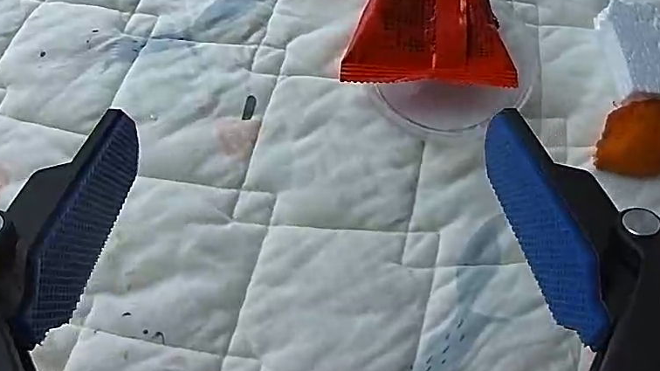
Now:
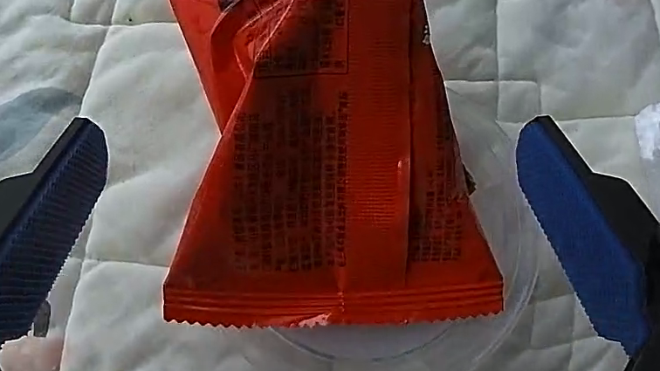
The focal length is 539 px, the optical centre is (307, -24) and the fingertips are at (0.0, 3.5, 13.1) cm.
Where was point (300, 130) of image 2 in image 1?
out of view
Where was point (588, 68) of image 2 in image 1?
[566, 0]
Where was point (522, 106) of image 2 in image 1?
[526, 15]
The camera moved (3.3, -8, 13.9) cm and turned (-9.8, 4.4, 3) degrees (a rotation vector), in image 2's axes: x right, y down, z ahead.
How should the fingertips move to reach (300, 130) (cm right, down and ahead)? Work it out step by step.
Match in image 1: out of view, so can't triangulate
Depth ≈ 11.7 cm
Right of the camera = (x - centre x) × depth / focal length = (300 - 307) × 11.7 / 539 = -0.2 cm
Down from the camera = (y - centre y) × depth / focal length = (130 - (-24)) × 11.7 / 539 = 3.3 cm
From the fingertips = (right, down, depth) - fingertips = (-0.2, 3.3, 11.7) - (0.0, 3.5, 13.1) = (-0.2, -0.2, -1.4) cm
If I closed now, would that point be between the fingertips? yes
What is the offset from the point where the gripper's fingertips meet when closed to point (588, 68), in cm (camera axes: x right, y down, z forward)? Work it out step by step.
Match in image 1: (566, 0)
Lens distortion: large, but it has little effect on this depth
With the camera's turn undone = (566, 0) rotated by (9.8, -4.4, -3) degrees = (517, -104)
Shift in y = -104 - 68 = -172 px
Pixels from centre = -104 - (-24) = -80 px
Depth = (focal length × move down - pixels from centre × move ahead) / shift = (539 × (-8) - (-80) × 13.9) / (-172) = (-4312 - (-1112)) / (-172) = -3200 / (-172) = 18.6 cm
Right of the camera ≈ 10.9 cm
Down from the camera ≈ 3.6 cm
From the fingertips = (right, down, depth) - fingertips = (10.9, 3.6, 18.6) - (0.0, 3.5, 13.1) = (10.9, 0.1, 5.5) cm
If I closed now, would that point be between the fingertips? no
